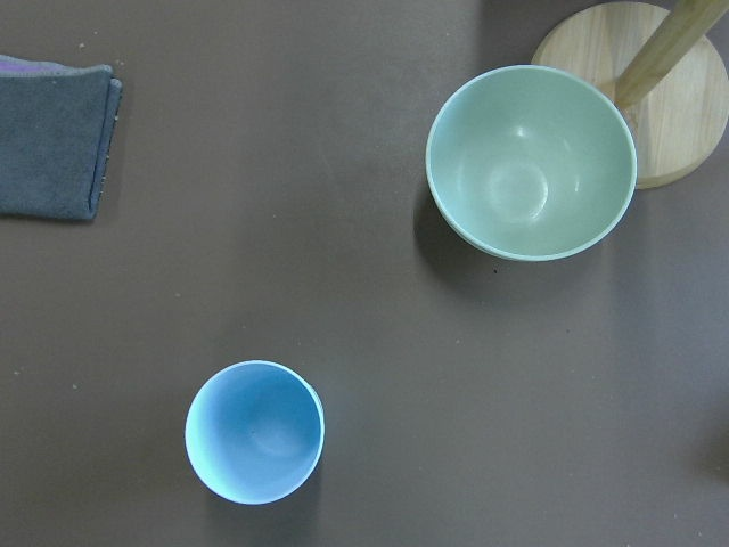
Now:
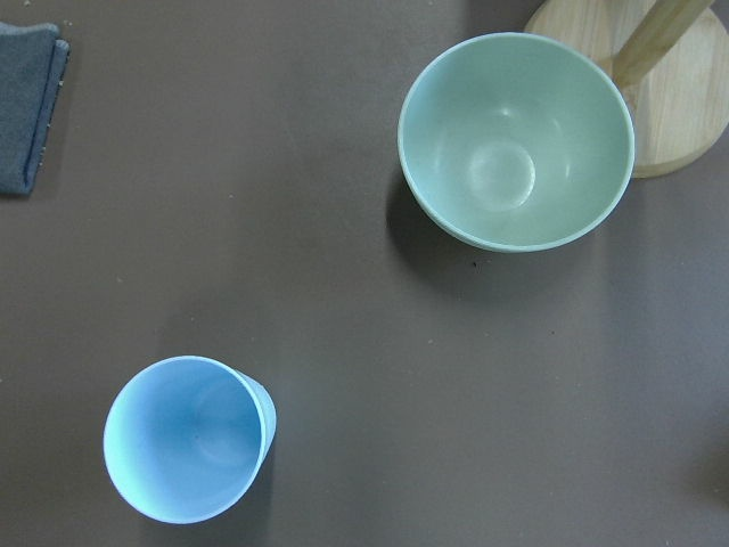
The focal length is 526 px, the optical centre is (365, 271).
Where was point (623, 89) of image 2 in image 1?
[625, 109]
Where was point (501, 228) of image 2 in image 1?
[519, 239]
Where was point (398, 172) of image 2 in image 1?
[424, 190]
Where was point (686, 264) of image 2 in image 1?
[686, 266]
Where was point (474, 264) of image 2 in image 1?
[495, 271]
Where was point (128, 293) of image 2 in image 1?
[186, 306]
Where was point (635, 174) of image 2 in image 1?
[637, 186]
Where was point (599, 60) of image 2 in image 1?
[603, 83]
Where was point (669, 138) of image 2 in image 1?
[668, 152]
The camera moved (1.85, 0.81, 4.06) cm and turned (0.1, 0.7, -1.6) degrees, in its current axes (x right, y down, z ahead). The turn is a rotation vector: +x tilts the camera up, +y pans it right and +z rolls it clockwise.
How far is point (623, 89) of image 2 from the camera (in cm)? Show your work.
Same point in image 1: (625, 109)
Lens distortion: small
Corrected for the turn = (625, 109) rotated by (-0.1, -0.7, 1.6) degrees = (621, 118)
Parallax in y = 118 - 89 = 29 px
Pixels from centre = 118 - 271 = -153 px
Depth = (focal length × move down - pixels from centre × move ahead) / parallax = (526 × 0.81 - (-153) × 4.06) / 29 = (426.06 - (-621.18)) / 29 = 1047.24 / 29 = 36.1 cm
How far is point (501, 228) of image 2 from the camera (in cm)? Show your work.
Same point in image 1: (519, 239)
Lens distortion: small
Corrected for the turn = (519, 239) rotated by (-0.1, -0.7, 1.6) degrees = (513, 244)
Parallax in y = 244 - 228 = 16 px
Pixels from centre = 244 - 271 = -27 px
Depth = (focal length × move down - pixels from centre × move ahead) / parallax = (526 × 0.81 - (-27) × 4.06) / 16 = (426.06 - (-109.62)) / 16 = 535.68 / 16 = 33.5 cm
